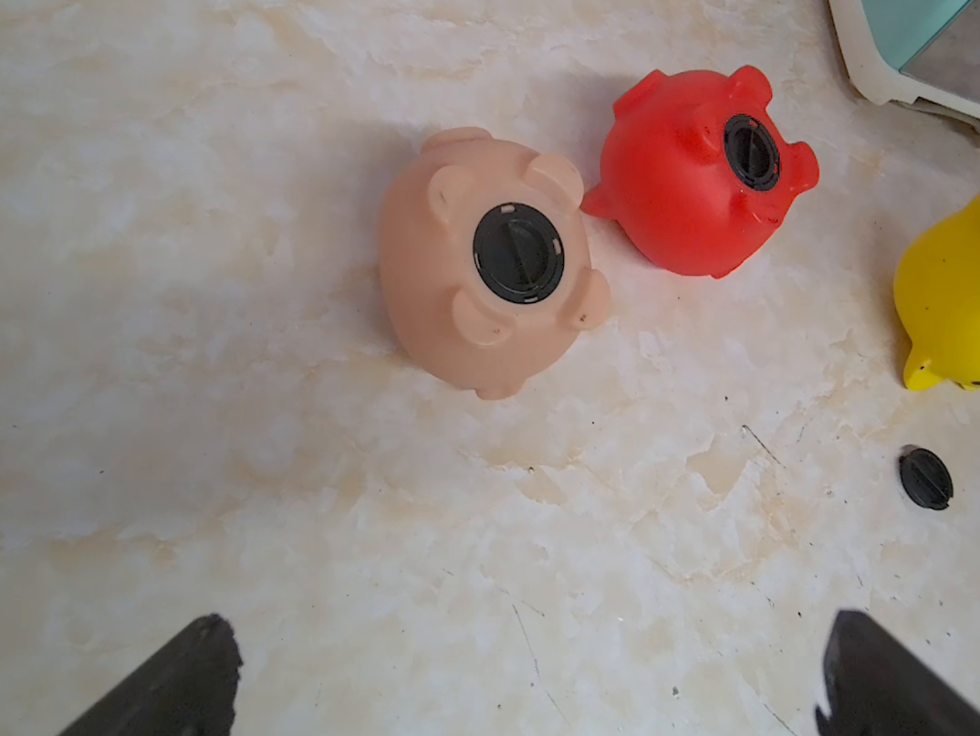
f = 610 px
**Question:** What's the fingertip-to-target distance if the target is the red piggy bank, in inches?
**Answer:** 10.9 inches

